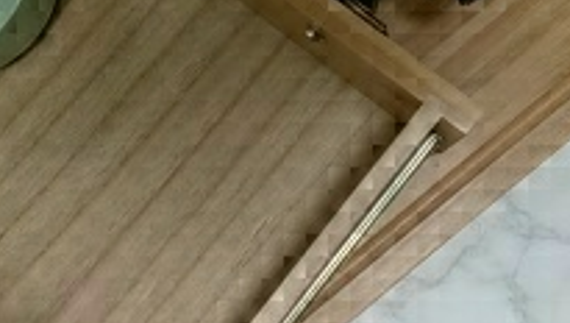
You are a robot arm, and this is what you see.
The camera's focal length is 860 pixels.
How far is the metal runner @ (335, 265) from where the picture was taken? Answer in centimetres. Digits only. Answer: 37.5
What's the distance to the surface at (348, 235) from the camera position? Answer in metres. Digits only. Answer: 0.370
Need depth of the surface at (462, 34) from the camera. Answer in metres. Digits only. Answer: 0.429
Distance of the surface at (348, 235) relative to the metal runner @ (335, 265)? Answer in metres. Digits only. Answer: 0.016
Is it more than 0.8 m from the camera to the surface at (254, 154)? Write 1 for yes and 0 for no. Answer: 0
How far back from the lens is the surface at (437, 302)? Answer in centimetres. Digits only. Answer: 43.8
